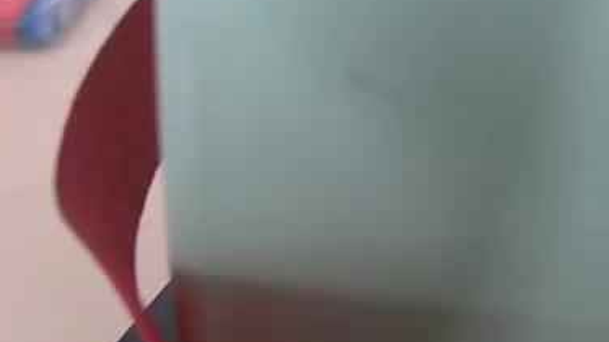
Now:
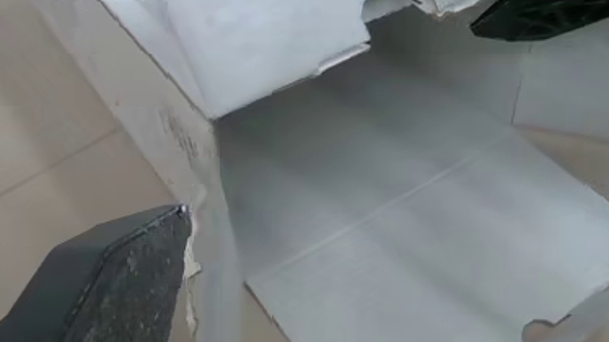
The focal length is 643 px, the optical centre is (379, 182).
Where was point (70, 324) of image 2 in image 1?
on the gripper
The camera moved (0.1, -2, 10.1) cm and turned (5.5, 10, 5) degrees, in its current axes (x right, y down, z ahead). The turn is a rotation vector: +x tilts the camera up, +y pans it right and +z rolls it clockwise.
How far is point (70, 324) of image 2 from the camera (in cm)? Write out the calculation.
Match in image 1: it moves with the camera, so can't triangulate
Estimated depth ≈ 6.2 cm
